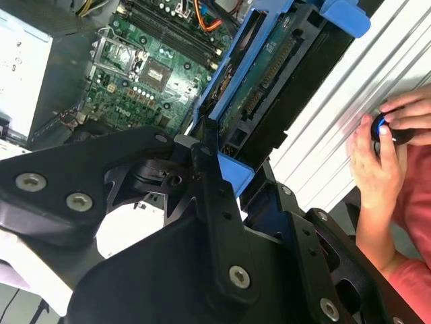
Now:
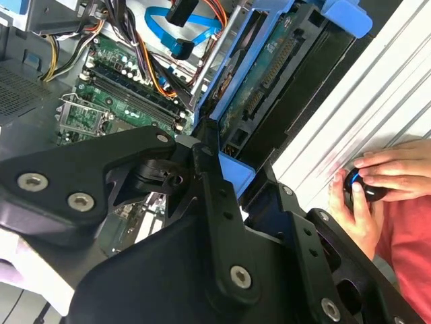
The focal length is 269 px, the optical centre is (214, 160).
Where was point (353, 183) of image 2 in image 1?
[380, 127]
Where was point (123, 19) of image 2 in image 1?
out of view
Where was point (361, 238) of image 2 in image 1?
[386, 182]
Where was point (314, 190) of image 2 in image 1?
[338, 139]
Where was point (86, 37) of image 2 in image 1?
out of view
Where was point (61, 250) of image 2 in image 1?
on the gripper
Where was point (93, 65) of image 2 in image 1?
out of view
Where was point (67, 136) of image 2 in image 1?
[99, 78]
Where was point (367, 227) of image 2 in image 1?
[393, 170]
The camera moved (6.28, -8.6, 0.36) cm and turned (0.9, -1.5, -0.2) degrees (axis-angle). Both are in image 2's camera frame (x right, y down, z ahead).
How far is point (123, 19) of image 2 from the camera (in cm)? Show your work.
Same point in image 1: out of view, so can't triangulate
Depth ≈ 28.7 cm
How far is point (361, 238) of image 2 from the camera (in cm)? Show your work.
Same point in image 1: (386, 182)
Lens distortion: small
With the camera's turn undone = (386, 182) rotated by (-0.9, 1.5, 0.2) degrees = (396, 187)
Disparity in y = 187 - 238 = -51 px
Pixels from centre = 187 - 160 = 27 px
Depth = (focal length * move down - pixels from centre * move ahead) / disparity = (269 * (-8.6) - 27 * 0.36) / (-51) = (-2313.4 - 9.72) / (-51) = -2323.12 / (-51) = 45.6 cm
